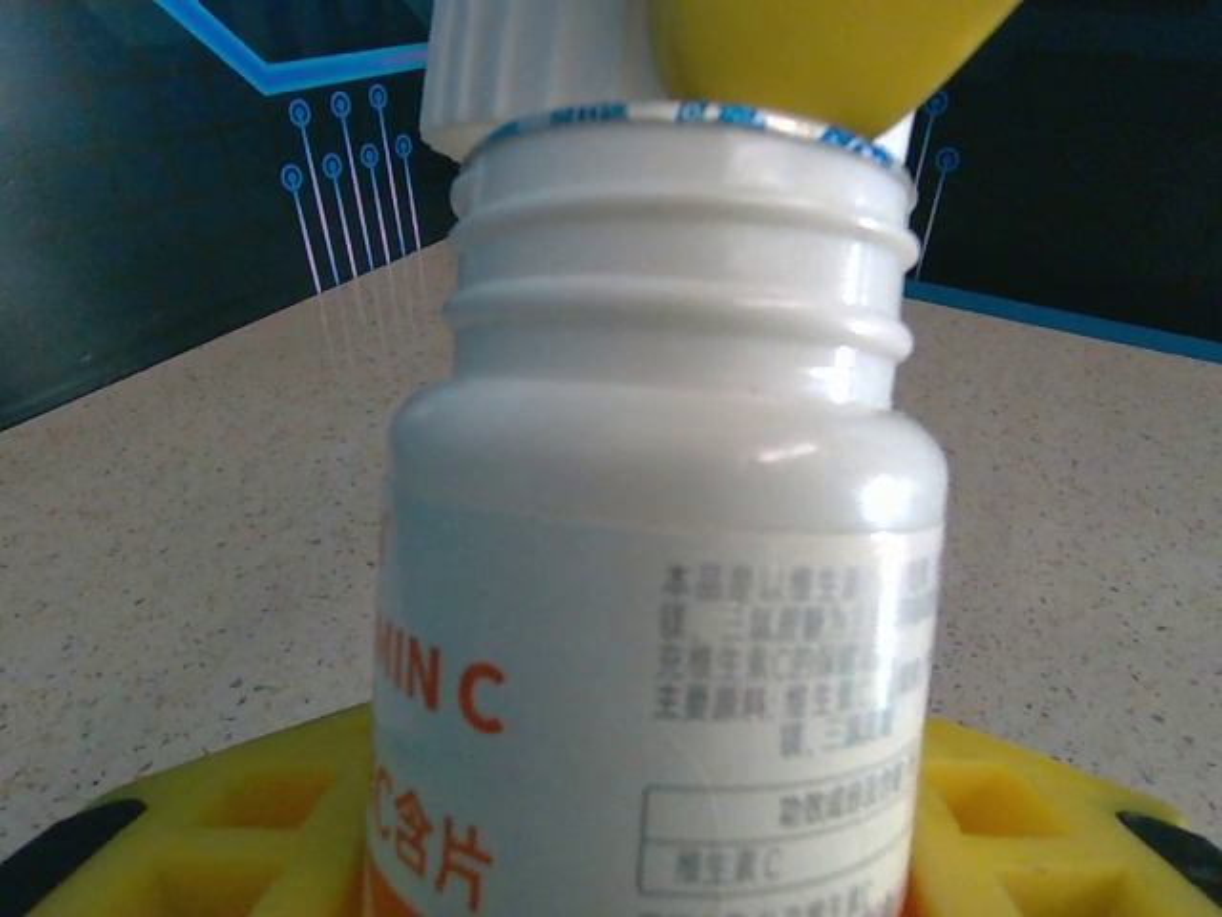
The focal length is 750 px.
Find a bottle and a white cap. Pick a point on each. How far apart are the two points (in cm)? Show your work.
Bottle: at (661, 575), depth ≈ 4.2 cm
White cap: at (535, 65), depth ≈ 5.2 cm
Offset in the image plane ≈ 3.5 cm
Depth offset = 5.2 − 4.2 = 1.0 cm
Distance = √(offset in the image plane² + depth offset²) = √(3.5² + 1.0²) = 3.6 cm
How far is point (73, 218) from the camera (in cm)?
40.8
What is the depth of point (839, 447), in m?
0.046
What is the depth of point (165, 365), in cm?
46.8
